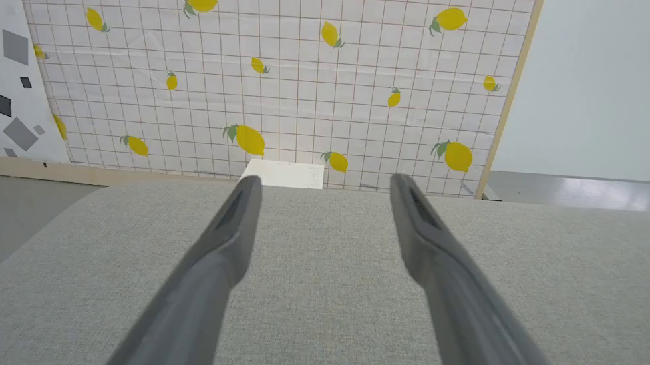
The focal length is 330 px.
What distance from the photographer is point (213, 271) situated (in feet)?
0.247

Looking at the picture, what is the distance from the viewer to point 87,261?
303 millimetres

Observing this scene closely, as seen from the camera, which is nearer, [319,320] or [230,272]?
[230,272]

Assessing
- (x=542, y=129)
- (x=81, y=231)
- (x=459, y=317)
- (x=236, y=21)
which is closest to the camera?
(x=459, y=317)

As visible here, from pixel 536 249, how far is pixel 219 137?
2.712ft

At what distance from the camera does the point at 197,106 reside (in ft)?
2.941

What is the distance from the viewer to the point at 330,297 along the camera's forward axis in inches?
10.89

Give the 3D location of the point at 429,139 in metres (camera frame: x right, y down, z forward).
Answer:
(0.297, -0.123, 0.930)

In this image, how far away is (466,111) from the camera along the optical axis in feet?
2.909

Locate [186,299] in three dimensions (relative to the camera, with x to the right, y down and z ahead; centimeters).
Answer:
(-2.8, 2.4, 6.7)

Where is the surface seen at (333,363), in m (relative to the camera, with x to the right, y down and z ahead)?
(0.006, 0.124, 0.229)

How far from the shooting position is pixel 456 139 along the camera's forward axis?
3.044 ft

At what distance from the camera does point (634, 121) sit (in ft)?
3.549

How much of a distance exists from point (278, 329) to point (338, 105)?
0.718m

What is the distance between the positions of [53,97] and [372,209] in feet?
3.363

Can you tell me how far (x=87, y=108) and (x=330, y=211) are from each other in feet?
2.993

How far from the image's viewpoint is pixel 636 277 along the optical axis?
323 millimetres

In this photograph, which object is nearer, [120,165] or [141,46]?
[141,46]

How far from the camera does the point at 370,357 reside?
0.234 meters

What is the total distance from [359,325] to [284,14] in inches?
29.12

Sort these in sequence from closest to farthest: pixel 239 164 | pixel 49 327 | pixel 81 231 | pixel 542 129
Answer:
pixel 49 327 < pixel 81 231 < pixel 239 164 < pixel 542 129

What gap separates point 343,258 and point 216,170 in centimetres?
78.3
